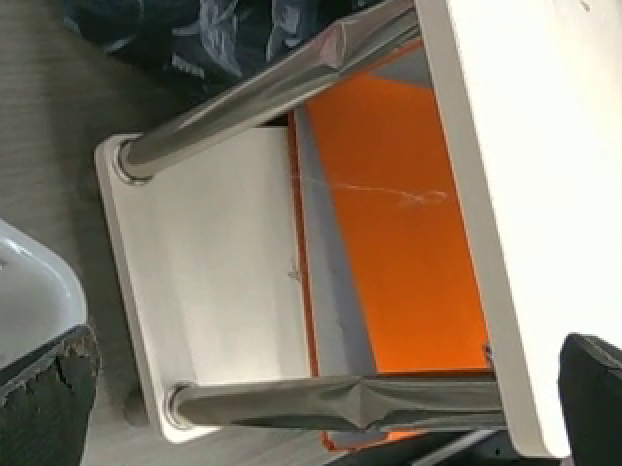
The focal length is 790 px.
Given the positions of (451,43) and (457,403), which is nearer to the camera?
(451,43)

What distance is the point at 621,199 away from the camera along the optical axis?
331mm

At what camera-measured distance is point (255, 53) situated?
0.484m

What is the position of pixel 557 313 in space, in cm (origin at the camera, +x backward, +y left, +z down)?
(-28.9, -9.2, 3.0)

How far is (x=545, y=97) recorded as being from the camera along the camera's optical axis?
309 mm

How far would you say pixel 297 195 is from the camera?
587mm

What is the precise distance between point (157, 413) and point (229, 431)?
111 mm

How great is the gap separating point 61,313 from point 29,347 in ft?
0.084

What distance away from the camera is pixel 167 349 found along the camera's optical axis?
0.502m

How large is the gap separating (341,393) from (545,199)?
5.37 inches

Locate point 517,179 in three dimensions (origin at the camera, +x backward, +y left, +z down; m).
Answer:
(-0.289, -0.077, -0.020)

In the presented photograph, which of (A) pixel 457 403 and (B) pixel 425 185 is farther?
(B) pixel 425 185

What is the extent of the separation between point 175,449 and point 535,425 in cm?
34.7

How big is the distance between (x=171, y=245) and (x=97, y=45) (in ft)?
0.517

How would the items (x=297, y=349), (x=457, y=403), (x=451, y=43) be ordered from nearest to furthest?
1. (x=451, y=43)
2. (x=457, y=403)
3. (x=297, y=349)

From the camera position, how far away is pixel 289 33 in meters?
0.466

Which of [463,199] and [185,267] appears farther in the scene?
[185,267]

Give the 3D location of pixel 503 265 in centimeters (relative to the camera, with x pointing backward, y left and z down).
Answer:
(-27.7, -6.9, 1.1)

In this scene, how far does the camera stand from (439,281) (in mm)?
579

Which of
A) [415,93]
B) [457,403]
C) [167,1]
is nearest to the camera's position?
[457,403]

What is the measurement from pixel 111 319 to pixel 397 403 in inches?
10.62

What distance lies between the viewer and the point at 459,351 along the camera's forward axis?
22.51 inches

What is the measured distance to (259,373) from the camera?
1.774ft
